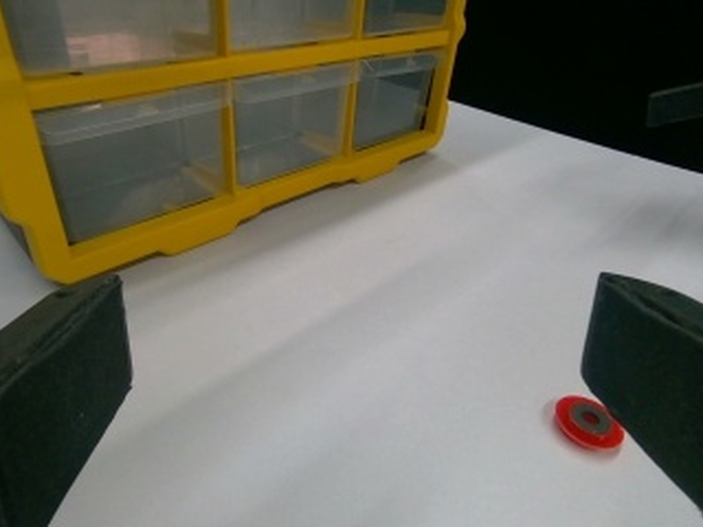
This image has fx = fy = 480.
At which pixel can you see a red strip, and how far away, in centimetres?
The camera can't see the red strip from here.

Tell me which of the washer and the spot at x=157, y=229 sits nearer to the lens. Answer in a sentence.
The nearer one is the washer.

